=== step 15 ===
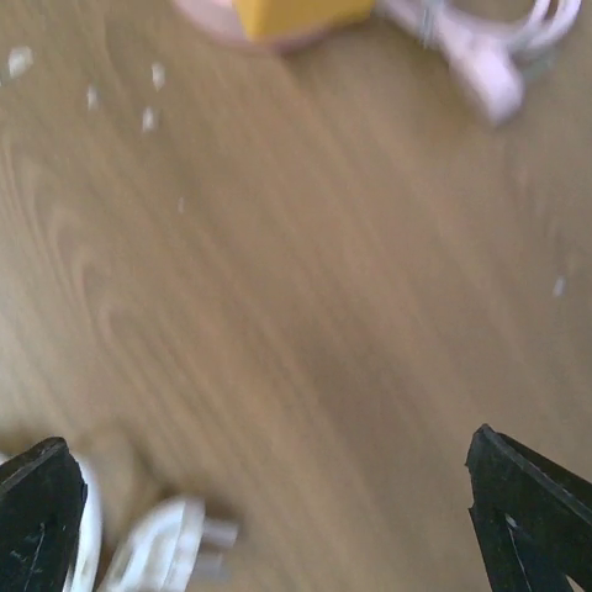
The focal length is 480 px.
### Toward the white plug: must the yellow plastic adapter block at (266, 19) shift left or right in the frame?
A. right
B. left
B

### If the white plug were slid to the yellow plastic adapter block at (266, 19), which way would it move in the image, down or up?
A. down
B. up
B

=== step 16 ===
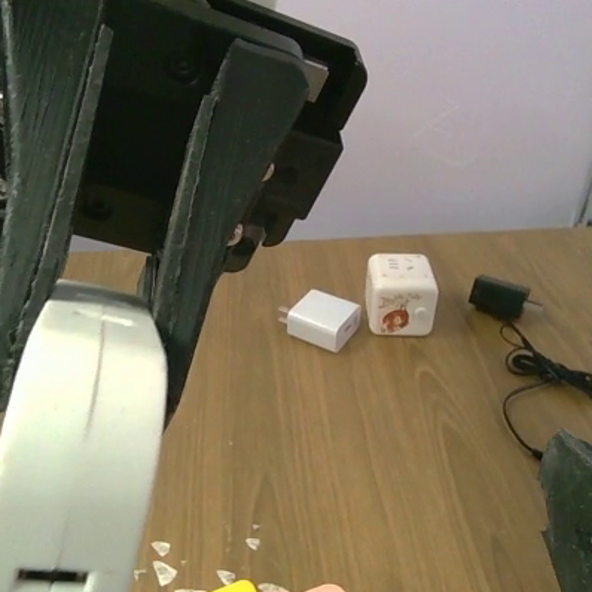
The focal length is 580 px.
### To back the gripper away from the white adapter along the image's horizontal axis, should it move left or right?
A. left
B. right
A

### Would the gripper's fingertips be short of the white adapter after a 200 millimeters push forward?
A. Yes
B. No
A

